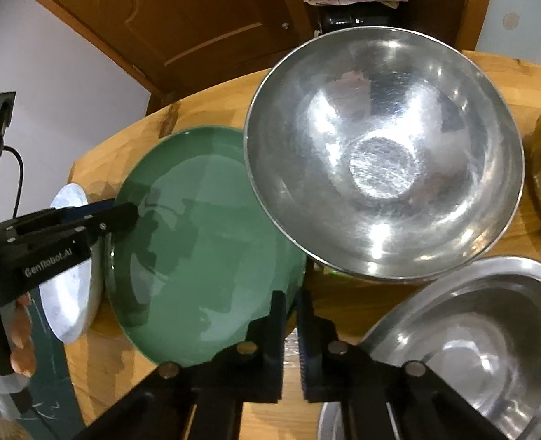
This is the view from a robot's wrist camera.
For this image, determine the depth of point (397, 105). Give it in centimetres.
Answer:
11.7
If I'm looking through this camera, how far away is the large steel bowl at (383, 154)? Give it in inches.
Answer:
5.0
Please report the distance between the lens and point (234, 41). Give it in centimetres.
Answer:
96.9
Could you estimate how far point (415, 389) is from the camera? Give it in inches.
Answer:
2.0
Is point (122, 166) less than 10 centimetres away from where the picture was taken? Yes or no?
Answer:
No.
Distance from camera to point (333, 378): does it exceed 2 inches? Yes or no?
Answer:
Yes.
